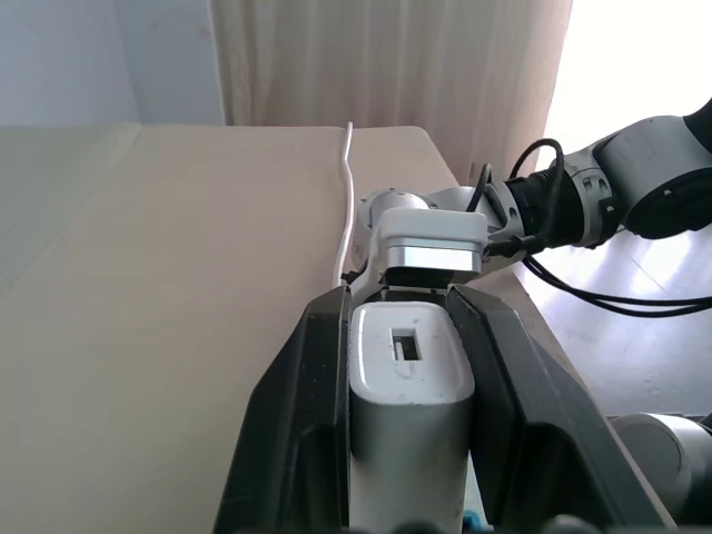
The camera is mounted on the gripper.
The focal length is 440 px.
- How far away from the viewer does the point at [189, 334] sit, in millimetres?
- 304mm
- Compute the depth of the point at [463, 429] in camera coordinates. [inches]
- 2.9in
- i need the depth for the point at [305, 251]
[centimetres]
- 39.4cm
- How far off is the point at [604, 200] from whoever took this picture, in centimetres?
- 28.2cm
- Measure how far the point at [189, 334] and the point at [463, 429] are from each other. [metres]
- 0.267m
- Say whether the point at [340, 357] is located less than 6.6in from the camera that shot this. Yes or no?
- Yes
